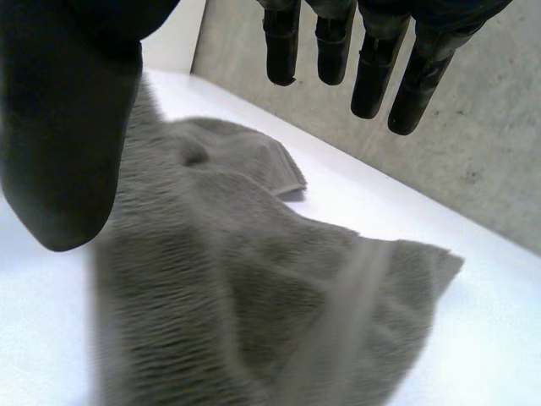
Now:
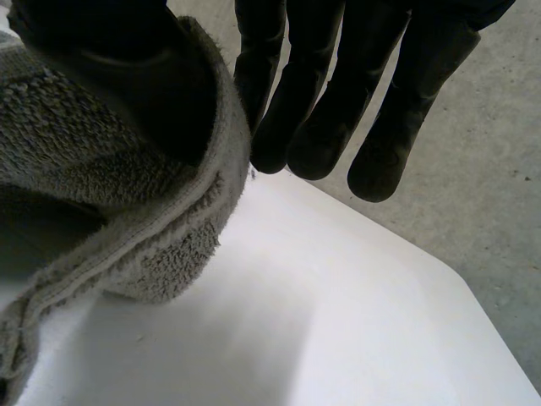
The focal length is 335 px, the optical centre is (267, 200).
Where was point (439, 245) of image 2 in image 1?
out of view
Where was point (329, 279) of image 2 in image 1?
out of view
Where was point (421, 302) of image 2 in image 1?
out of view
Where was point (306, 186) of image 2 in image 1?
[503, 242]
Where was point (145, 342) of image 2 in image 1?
out of view
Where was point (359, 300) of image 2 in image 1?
out of view
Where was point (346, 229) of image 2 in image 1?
out of view
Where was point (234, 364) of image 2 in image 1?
out of view
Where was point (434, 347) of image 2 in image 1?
out of view
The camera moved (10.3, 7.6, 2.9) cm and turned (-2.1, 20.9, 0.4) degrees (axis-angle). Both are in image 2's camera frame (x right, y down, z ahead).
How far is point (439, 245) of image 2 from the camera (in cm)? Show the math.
Same point in image 1: out of view, so can't triangulate
Estimated depth ≈ 65.3 cm
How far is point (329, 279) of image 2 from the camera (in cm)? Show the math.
Same point in image 1: out of view, so can't triangulate
Estimated depth ≈ 33.3 cm
